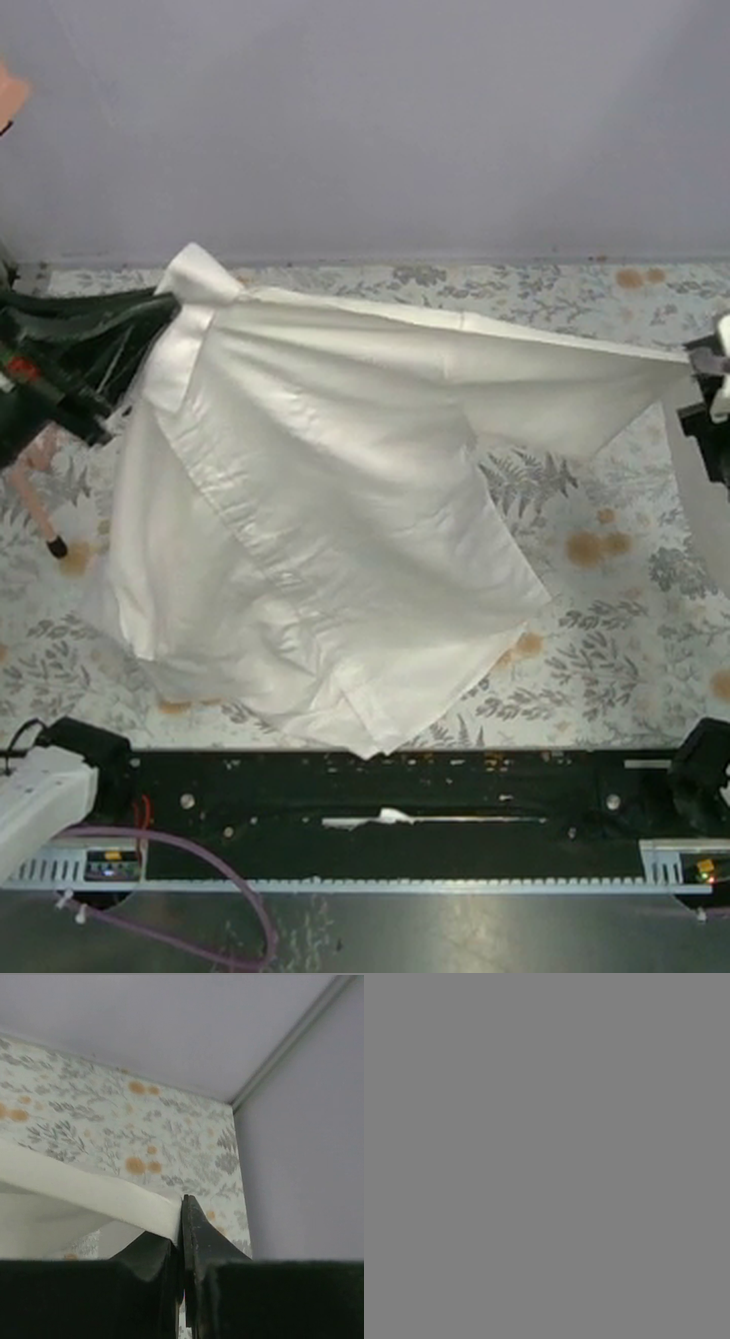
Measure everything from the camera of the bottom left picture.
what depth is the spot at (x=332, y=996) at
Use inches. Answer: The camera is 23.5in from the spot at (x=332, y=996).
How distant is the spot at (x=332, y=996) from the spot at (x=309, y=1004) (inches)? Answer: Somewhere around 1.7in.
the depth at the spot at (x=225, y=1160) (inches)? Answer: Approximately 28.9in.
